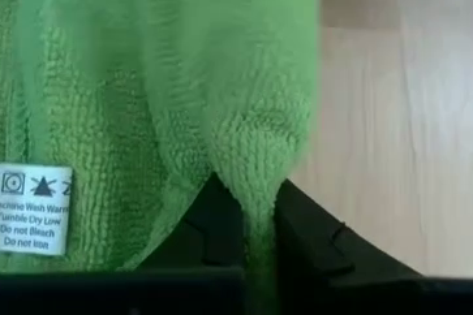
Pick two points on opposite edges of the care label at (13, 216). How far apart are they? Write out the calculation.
Actual size ≈ 2.1 cm
Edges: (11, 252), (16, 165)
Apparent size = √((16 - 11)² + (252 - 165)²) = 87 px
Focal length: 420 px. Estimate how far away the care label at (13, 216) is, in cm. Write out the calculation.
Depth = focal length × actual size / apparent size = 420 × 2.1 / 87 = 10.1 cm
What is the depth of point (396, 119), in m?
0.16
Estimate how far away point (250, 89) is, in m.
0.10
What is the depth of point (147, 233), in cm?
11.3
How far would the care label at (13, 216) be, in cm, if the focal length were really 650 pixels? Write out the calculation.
Depth = focal length × actual size / apparent size = 650 × 2.1 / 87 = 15.7 cm
